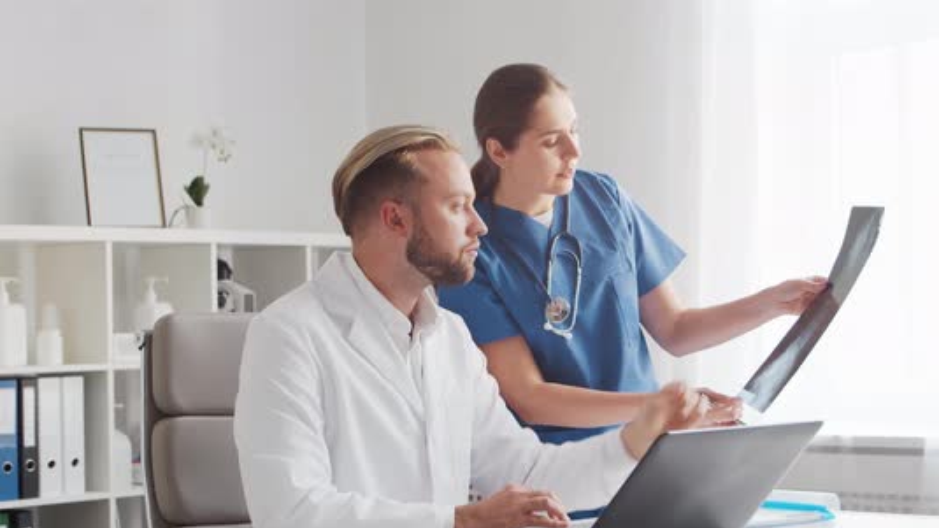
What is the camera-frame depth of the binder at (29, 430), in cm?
377.0
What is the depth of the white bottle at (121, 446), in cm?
392.9
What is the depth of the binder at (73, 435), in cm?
387.3
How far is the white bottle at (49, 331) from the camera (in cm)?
386.7
